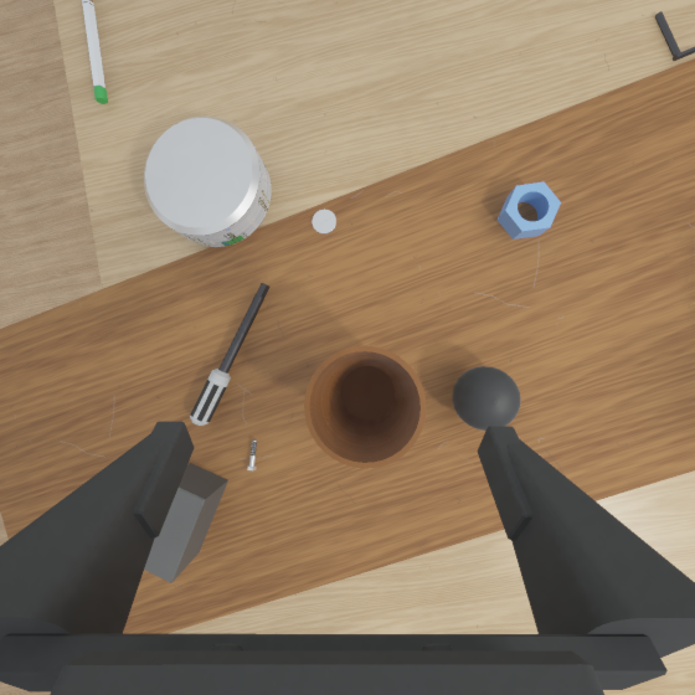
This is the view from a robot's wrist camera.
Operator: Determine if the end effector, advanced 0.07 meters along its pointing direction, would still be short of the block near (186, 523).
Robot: no
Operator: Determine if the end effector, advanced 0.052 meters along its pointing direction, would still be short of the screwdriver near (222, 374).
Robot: yes
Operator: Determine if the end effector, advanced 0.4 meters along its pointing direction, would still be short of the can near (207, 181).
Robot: no
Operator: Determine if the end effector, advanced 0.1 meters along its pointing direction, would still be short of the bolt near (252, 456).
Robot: no
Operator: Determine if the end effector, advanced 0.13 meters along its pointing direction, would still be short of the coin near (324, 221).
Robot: yes
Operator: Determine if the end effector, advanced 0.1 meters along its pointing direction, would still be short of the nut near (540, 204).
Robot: yes
